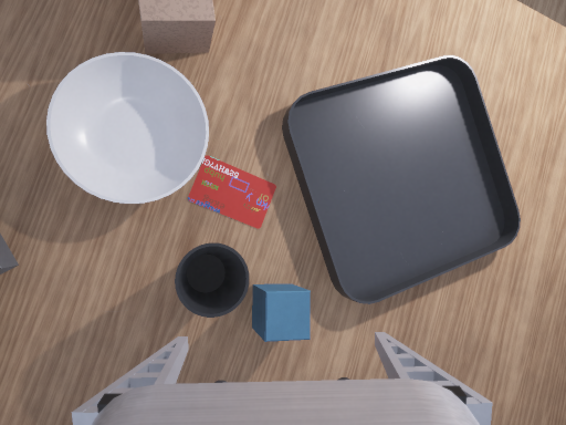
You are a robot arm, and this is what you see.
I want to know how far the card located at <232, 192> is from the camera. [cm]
about 46.6cm

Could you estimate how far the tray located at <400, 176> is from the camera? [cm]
about 51.9cm

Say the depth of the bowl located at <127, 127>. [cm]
about 43.9cm

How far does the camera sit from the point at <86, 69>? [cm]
about 40.5cm

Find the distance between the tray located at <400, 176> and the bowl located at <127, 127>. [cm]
about 31.9cm

